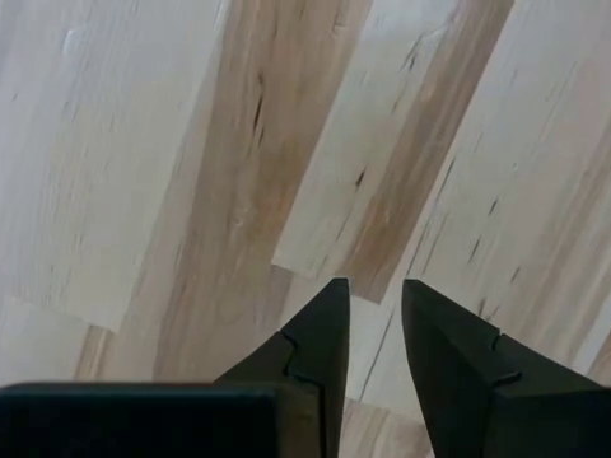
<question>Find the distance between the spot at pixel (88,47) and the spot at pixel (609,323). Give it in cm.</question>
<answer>21.8 centimetres</answer>
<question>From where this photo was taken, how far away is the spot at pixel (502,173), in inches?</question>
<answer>5.7 inches</answer>
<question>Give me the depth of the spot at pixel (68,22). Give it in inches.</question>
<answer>5.7 inches</answer>
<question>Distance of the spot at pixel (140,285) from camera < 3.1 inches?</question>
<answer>no</answer>
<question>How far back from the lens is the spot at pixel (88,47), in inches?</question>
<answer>5.8 inches</answer>
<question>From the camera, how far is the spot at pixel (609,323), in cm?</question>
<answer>15.3 centimetres</answer>
